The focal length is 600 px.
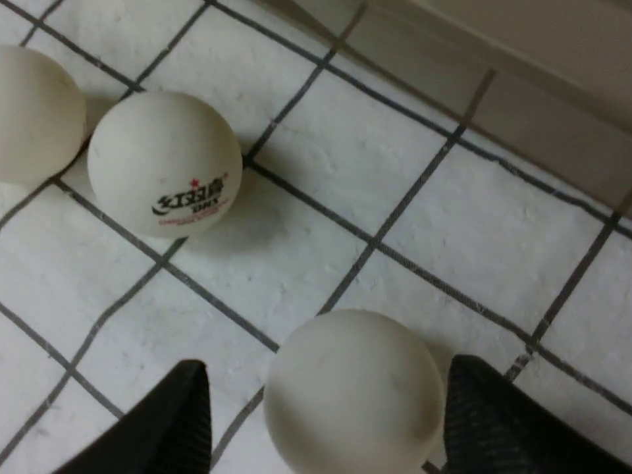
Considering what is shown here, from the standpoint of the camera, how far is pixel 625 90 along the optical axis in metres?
0.07

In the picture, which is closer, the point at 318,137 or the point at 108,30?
the point at 318,137

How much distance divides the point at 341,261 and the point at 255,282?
2.6 centimetres

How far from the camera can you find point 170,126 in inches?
5.85

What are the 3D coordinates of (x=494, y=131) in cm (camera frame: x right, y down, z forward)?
(4.9, -2.9, 16.4)

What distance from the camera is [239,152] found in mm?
163

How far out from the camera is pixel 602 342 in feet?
0.49

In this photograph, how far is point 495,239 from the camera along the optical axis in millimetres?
165

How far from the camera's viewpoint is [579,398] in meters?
0.15

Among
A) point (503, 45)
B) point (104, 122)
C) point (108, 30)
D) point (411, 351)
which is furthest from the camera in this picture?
point (108, 30)

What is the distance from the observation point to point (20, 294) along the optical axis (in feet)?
0.60

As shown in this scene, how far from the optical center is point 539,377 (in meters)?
0.15

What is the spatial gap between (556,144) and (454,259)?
40 mm

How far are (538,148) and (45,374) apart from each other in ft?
0.50

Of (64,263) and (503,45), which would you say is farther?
(64,263)

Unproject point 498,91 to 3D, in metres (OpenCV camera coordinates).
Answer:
(0.042, -0.033, 0.139)

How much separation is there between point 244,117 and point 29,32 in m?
0.09

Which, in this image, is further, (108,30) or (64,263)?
(108,30)

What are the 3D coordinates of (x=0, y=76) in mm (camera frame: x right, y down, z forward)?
(-86, -44, 163)

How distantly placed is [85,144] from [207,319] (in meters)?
0.07

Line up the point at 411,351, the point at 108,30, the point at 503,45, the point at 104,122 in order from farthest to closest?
the point at 108,30 → the point at 104,122 → the point at 411,351 → the point at 503,45

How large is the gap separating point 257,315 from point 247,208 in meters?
0.03

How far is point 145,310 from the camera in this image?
0.17 metres
